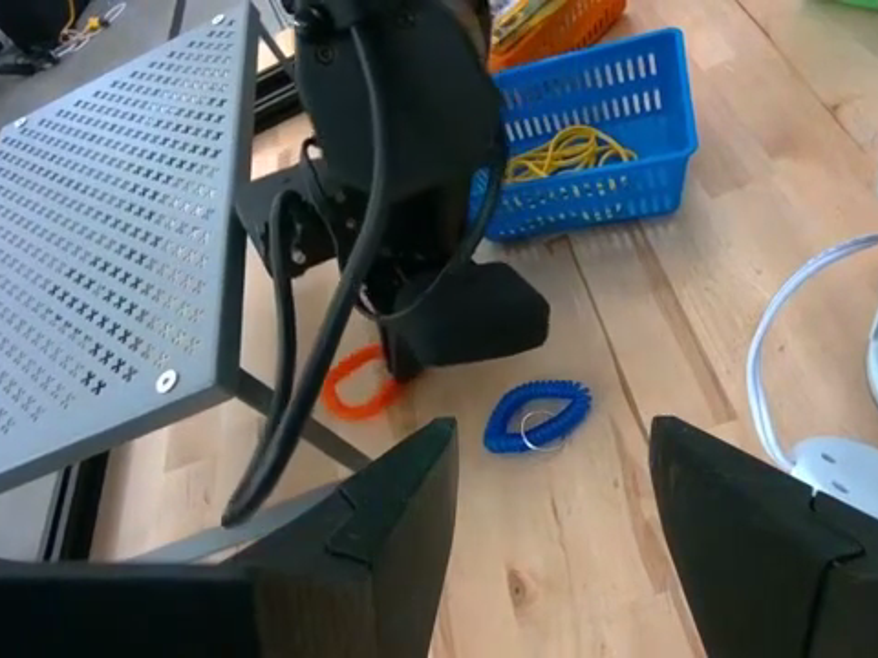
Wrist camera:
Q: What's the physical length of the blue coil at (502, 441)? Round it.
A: My estimate is 0.06 meters.
